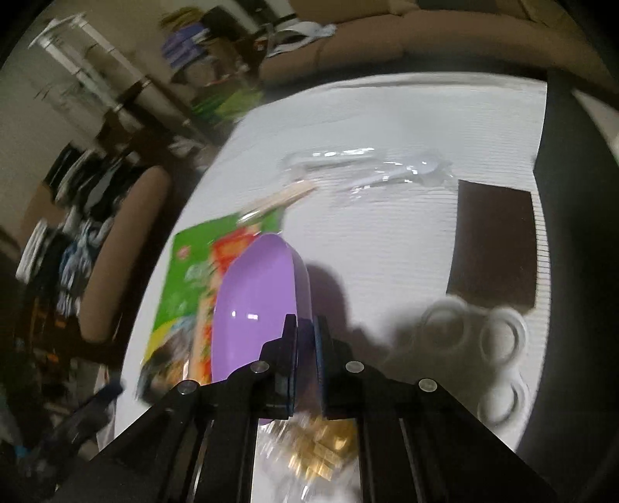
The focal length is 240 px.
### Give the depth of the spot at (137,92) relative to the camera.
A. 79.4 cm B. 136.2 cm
A

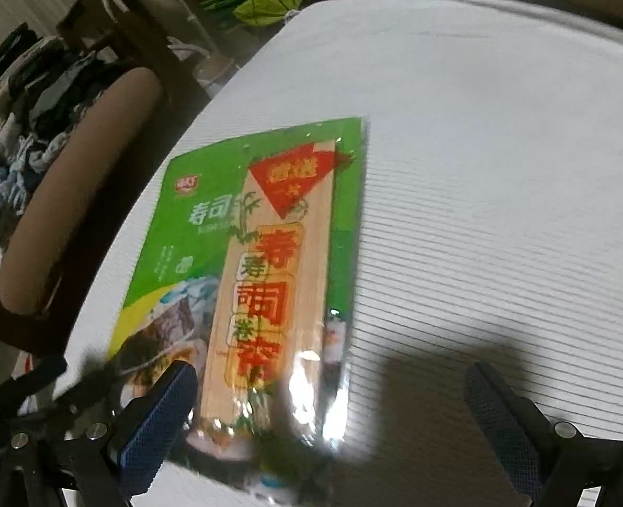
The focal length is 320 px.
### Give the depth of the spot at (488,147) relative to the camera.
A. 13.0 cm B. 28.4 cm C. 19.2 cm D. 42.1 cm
C

